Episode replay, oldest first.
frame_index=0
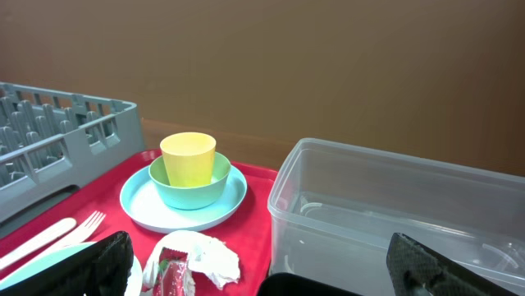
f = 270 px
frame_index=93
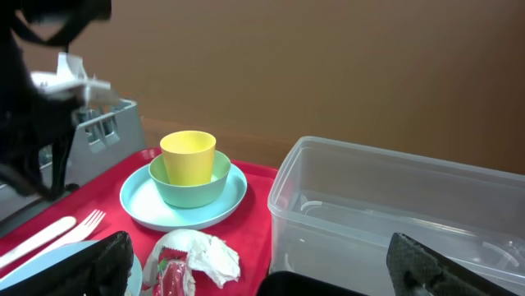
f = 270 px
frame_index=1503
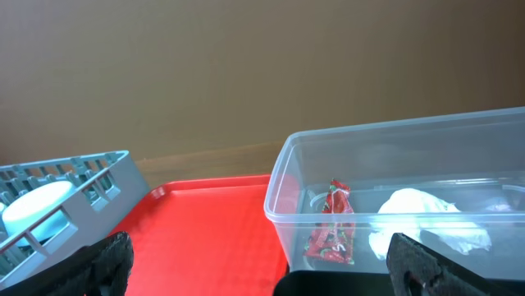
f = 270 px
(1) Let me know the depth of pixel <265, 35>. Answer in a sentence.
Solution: From the lens, pixel <265, 35> is about 0.547 meters away.
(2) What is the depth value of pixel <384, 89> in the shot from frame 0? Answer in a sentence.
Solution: The scene depth at pixel <384, 89> in the shot from frame 0 is 0.544 meters.
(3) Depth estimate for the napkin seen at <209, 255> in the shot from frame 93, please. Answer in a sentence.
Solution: The napkin seen at <209, 255> in the shot from frame 93 appears at a camera distance of 0.285 meters.
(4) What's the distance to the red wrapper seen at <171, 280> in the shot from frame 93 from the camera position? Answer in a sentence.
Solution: In camera coordinates, the red wrapper seen at <171, 280> in the shot from frame 93 has a depth of 0.240 meters.
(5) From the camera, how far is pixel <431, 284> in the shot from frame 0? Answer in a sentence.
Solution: Pixel <431, 284> in the shot from frame 0 lies at roughly 0.072 meters from the camera.
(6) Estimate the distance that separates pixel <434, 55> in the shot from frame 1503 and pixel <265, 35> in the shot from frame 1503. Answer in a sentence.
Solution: The direct distance between pixel <434, 55> in the shot from frame 1503 and pixel <265, 35> in the shot from frame 1503 works out to 0.332 meters.
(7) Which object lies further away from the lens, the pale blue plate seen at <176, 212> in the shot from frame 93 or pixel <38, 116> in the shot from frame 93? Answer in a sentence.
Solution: Given the pale blue plate seen at <176, 212> in the shot from frame 93 and pixel <38, 116> in the shot from frame 93, the farther one from the lens is the pale blue plate seen at <176, 212> in the shot from frame 93.
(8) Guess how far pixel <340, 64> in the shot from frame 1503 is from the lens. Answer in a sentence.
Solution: Pixel <340, 64> in the shot from frame 1503 is at a depth of 0.546 meters.
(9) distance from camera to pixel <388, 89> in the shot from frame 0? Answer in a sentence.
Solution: The estimated depth of pixel <388, 89> in the shot from frame 0 from the camera is 0.542 meters.
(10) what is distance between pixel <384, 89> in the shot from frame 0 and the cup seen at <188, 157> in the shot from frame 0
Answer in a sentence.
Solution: Going straight from pixel <384, 89> in the shot from frame 0 to the cup seen at <188, 157> in the shot from frame 0 covers 0.421 meters.
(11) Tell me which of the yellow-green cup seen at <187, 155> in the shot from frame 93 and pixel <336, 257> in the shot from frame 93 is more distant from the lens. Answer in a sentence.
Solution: Seen from the camera, of the yellow-green cup seen at <187, 155> in the shot from frame 93 and pixel <336, 257> in the shot from frame 93 the further one is the yellow-green cup seen at <187, 155> in the shot from frame 93.
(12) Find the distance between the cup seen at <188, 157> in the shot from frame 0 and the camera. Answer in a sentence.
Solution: Measured from the camera, the cup seen at <188, 157> in the shot from frame 0 is 0.352 meters away.
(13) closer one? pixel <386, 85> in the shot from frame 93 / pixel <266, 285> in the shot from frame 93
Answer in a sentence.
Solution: Comparing pixel <386, 85> in the shot from frame 93 and pixel <266, 285> in the shot from frame 93, the smaller distance from the camera belongs to pixel <266, 285> in the shot from frame 93.
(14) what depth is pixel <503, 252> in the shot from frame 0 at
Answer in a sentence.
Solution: The depth of pixel <503, 252> in the shot from frame 0 is 0.339 meters.
